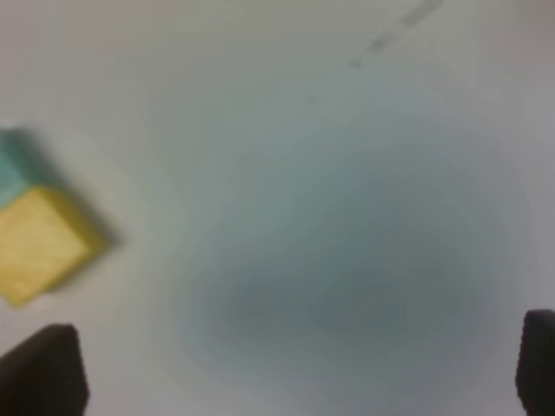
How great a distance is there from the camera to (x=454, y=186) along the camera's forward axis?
287 mm

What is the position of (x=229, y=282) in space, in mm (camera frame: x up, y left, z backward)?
(-37, 24, -270)

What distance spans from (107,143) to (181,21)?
2.79 inches

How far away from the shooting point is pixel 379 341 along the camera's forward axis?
28.3 cm

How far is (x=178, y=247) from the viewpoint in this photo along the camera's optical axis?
0.870 ft

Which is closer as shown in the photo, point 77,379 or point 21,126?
point 77,379

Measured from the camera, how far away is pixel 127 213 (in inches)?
10.27

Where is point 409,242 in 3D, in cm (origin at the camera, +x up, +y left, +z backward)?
(-1.7, -7.3, -28.4)

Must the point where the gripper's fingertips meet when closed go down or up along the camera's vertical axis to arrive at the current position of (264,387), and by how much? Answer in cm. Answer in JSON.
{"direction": "down", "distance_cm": 6.1}

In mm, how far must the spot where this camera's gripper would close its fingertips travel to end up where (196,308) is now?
156

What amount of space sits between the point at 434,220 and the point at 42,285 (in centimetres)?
20.4

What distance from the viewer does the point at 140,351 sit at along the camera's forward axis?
0.866 feet

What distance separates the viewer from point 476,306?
29.1 centimetres

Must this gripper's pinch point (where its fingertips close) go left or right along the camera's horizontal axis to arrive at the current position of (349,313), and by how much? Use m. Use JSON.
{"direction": "right", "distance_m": 0.035}

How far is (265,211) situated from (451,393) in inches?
5.66

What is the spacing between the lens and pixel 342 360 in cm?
28.0

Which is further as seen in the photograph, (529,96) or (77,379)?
(529,96)

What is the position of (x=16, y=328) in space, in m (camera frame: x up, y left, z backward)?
(-0.057, 0.125, -0.255)

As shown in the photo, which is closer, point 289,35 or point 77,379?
point 77,379

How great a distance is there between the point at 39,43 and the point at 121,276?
119mm

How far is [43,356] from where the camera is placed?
102 mm

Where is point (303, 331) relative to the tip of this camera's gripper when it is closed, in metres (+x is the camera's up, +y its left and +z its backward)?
(-0.033, -0.010, -0.157)

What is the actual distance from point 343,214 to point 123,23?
14.6 centimetres

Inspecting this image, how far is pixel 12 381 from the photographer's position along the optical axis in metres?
0.092

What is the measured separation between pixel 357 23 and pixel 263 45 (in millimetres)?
51
